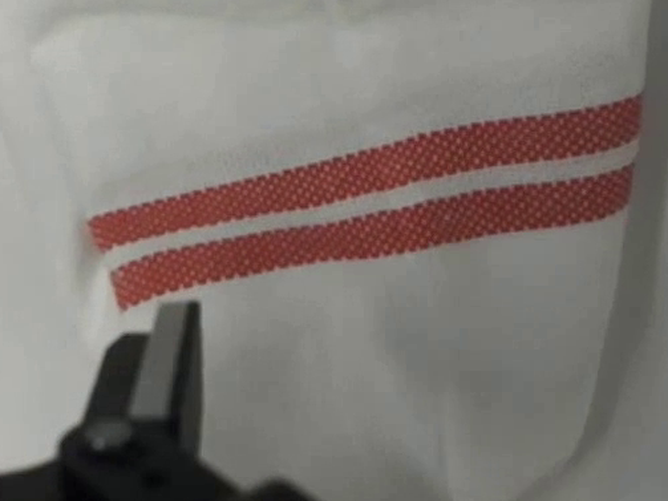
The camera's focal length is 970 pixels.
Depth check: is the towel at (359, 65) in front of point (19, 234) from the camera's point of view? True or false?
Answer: true
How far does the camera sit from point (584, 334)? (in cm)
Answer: 21 centimeters
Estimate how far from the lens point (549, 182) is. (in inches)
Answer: 8 inches
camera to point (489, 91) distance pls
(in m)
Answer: 0.20 meters
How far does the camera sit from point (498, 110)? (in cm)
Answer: 20 centimeters
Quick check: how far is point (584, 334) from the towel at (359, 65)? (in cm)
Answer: 8 centimeters
